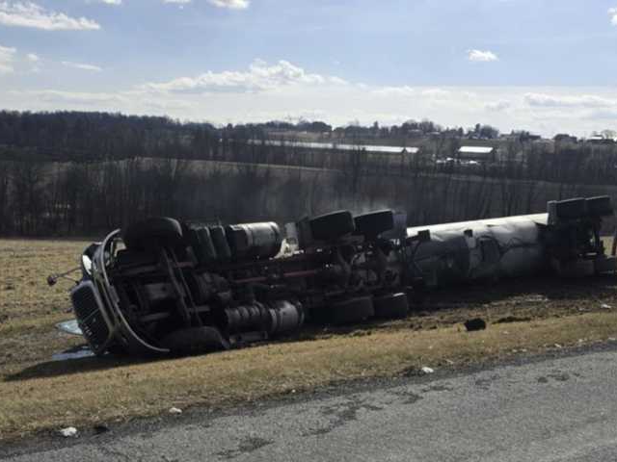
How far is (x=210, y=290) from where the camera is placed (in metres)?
12.4

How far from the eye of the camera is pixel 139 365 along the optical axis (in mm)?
10411

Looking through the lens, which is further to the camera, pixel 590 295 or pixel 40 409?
pixel 590 295

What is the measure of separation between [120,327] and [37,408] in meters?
4.63

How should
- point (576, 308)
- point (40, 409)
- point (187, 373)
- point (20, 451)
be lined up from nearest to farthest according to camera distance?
point (20, 451), point (40, 409), point (187, 373), point (576, 308)

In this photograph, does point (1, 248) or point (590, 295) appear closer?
point (590, 295)

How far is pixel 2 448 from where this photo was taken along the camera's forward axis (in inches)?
214

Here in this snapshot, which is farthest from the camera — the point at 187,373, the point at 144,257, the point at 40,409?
the point at 144,257

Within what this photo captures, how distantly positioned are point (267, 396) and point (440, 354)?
2.42 metres

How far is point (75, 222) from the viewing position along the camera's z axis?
7851 cm

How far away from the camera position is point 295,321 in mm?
13194

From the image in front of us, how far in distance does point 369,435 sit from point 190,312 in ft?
22.2

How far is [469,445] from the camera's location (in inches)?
213

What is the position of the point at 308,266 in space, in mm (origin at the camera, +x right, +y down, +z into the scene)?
(-9, 668, 14213)

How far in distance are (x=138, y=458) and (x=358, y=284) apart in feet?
31.8

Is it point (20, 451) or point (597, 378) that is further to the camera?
point (597, 378)

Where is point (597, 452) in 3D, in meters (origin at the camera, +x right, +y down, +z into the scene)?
(2.02, 1.56, 5.21)

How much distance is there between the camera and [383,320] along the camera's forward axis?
1442 cm

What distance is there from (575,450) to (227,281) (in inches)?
323

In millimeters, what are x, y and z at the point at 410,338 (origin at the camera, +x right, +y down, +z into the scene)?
(1453, 1536, 10679)

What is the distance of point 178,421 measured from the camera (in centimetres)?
601

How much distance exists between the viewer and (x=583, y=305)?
48.1ft

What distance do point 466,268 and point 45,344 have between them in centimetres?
891
